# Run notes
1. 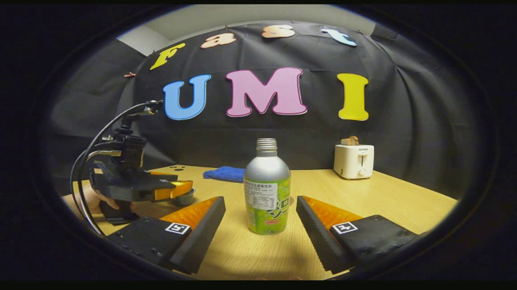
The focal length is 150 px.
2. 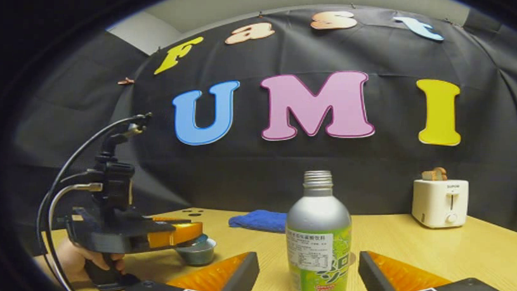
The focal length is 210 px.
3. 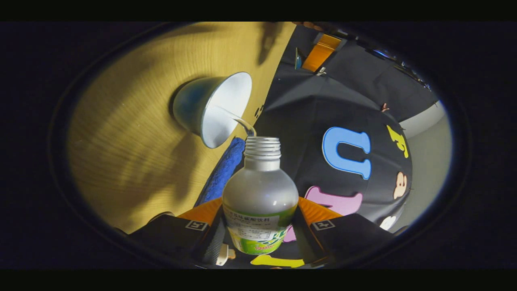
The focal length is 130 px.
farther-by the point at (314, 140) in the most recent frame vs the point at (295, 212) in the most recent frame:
0.443m.
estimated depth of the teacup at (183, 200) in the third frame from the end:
0.289m.
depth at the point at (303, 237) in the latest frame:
0.071m.
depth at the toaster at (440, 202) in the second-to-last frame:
0.359m.
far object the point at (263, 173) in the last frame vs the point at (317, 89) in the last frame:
The point at (317, 89) in the last frame.
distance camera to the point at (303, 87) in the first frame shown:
0.638m.
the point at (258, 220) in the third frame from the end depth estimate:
0.197m.
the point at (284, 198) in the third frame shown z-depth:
0.089m.
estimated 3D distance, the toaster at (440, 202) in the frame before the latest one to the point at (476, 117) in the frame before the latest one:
0.488m.
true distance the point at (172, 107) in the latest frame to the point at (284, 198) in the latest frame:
0.124m.
